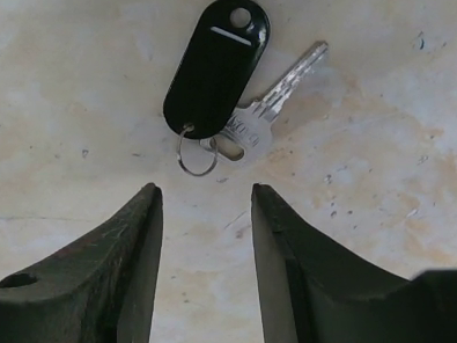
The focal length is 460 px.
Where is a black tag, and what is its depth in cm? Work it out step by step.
Location: (229, 38)
Opposite edges: (185, 128), (249, 0)
Apparent size = sqrt((249 - 185)^2 + (128 - 0)^2) = 143 px
Actual size: about 4.5 cm
Distance = focal length * actual size / apparent size = 460 * 4.5 / 143 = 14.5 cm
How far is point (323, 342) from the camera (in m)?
0.060
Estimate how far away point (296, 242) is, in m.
0.094
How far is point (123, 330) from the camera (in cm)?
7.6
